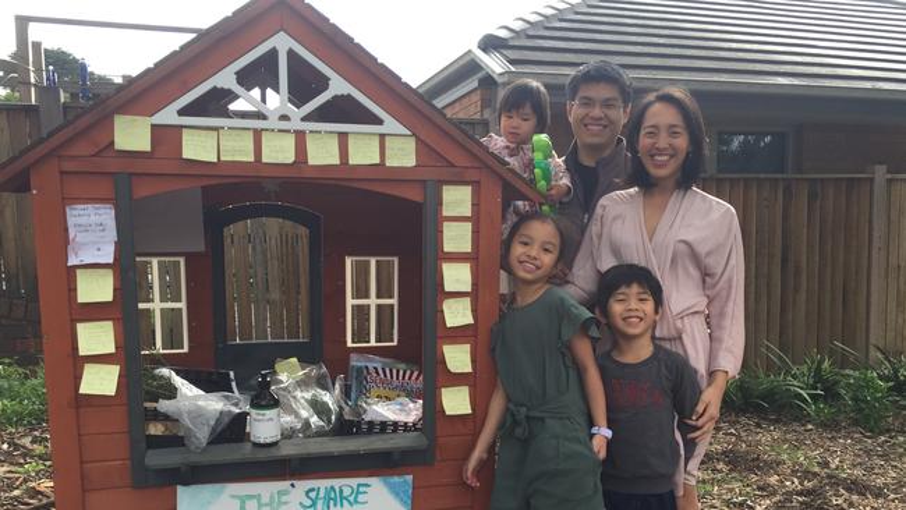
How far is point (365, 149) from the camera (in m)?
2.16
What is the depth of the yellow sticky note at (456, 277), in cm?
227.5
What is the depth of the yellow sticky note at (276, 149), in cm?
208.2
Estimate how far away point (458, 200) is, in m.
2.27
